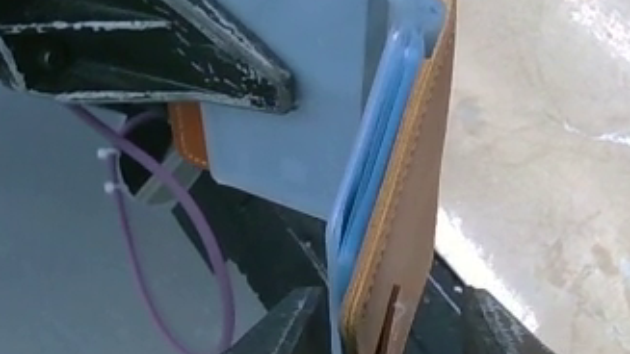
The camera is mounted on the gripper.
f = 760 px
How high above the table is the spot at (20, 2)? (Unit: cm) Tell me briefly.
Its height is 28.4 cm.

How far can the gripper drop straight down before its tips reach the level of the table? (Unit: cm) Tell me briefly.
I'd estimate 26.9 cm.

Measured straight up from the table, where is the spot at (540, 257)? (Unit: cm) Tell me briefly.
Its height is 0.0 cm.

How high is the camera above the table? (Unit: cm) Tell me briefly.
The camera is at 40.0 cm.

